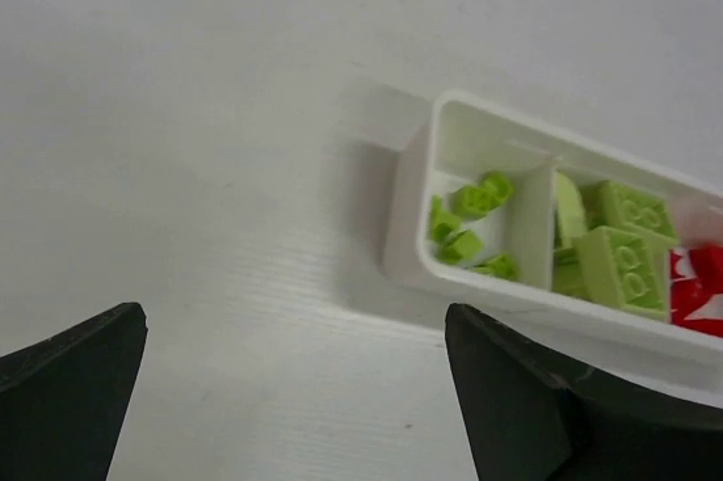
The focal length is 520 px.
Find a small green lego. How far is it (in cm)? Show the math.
Pixel: (497, 185)
Edge pixels: (488, 173), (507, 200)
Size in pixels = sqrt((507 - 488)**2 + (200 - 173)**2) = 33 px
Real size ~ 2.0 cm
Distance = focal length * real size / size in pixels = 520 * 2.0 / 33 = 31.5 cm
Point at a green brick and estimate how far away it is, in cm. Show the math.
Pixel: (614, 205)
Edge pixels: (585, 195), (676, 232)
Size in pixels = sqrt((676 - 585)**2 + (232 - 195)**2) = 98 px
Real size ~ 5.9 cm
Distance = focal length * real size / size in pixels = 520 * 5.9 / 98 = 31.3 cm
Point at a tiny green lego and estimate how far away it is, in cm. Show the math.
Pixel: (621, 277)
Edge pixels: (584, 284), (654, 268)
Size in pixels = sqrt((654 - 584)**2 + (284 - 268)**2) = 72 px
Real size ~ 3.9 cm
Distance = focal length * real size / size in pixels = 520 * 3.9 / 72 = 28.2 cm
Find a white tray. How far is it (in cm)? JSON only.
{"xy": [471, 136], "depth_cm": 28.6}
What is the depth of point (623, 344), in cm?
33.6
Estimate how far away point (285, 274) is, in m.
0.275
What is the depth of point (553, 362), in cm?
9.7
